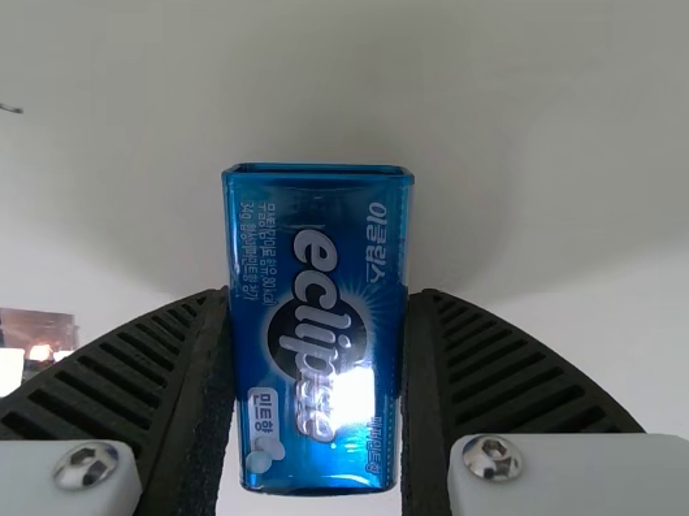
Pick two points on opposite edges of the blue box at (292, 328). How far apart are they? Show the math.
Actual size ~ 3.6 cm
Edges: (232, 328), (402, 328)
Size in pixels = 402 - 232 = 170 px
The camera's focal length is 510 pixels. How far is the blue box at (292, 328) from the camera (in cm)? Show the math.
Distance = focal length * actual size / size in pixels = 510 * 3.6 / 170 = 10.8 cm
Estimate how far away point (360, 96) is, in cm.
13.1
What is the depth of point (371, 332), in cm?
10.7
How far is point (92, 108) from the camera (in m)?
0.131
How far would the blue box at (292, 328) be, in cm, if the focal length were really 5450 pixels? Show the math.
Distance = focal length * actual size / size in pixels = 5450 * 3.6 / 170 = 115.4 cm
